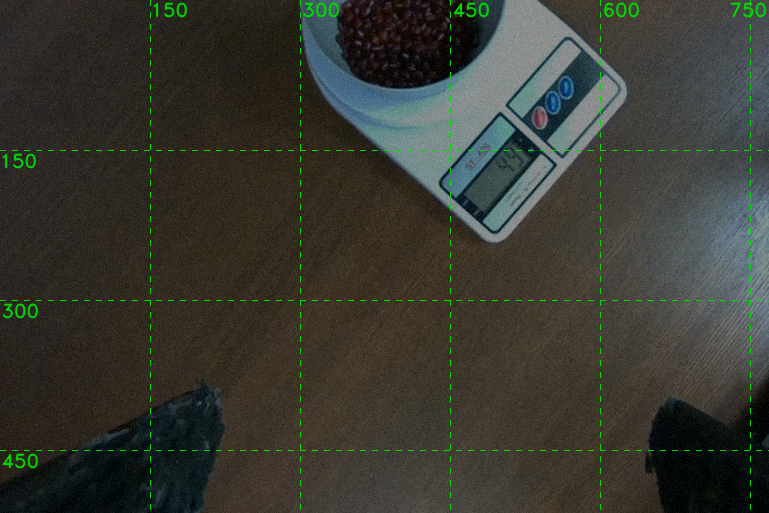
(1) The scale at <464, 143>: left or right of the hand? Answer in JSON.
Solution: {"answer": "right"}
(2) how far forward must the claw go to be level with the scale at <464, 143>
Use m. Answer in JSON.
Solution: {"answer_m": 0.257}
